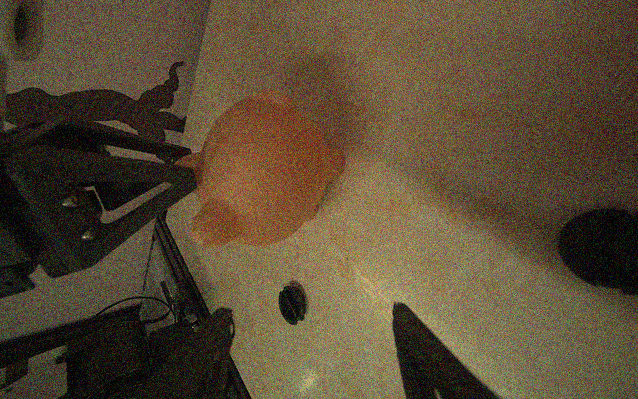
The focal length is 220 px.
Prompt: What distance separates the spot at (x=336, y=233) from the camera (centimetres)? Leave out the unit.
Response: 20.8

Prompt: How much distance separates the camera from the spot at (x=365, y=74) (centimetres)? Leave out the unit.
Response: 19.3

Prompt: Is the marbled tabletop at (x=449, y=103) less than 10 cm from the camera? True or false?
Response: False

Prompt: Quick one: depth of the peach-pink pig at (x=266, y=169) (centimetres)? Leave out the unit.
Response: 14.4

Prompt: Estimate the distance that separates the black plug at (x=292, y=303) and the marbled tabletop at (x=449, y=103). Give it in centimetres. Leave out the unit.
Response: 21.6

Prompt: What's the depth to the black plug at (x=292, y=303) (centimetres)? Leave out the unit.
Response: 23.5

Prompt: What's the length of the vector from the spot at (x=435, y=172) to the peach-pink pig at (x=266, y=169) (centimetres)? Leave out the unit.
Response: 11.6

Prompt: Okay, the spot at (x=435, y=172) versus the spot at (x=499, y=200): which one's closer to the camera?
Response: spot at (x=499, y=200)

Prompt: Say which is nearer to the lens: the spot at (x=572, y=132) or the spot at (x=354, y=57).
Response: spot at (x=572, y=132)

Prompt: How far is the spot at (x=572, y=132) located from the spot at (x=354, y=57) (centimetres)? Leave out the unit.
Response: 15.4

